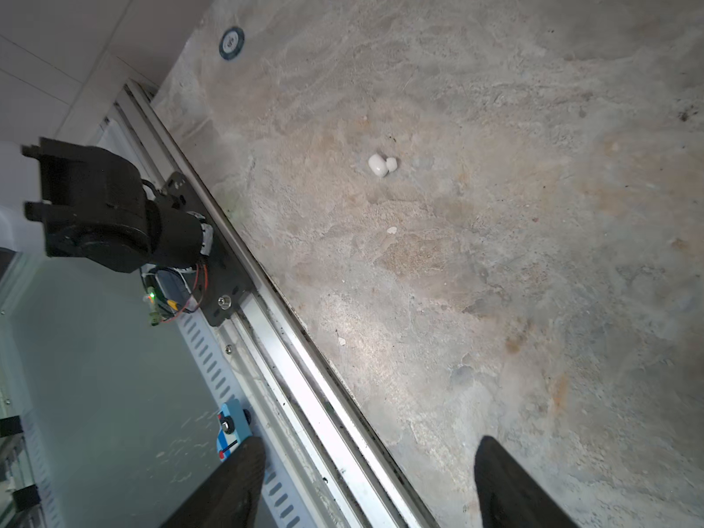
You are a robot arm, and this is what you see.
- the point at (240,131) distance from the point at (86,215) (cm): 19.4
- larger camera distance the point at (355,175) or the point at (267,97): point at (267,97)
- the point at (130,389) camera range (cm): 39.6
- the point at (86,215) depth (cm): 24.7
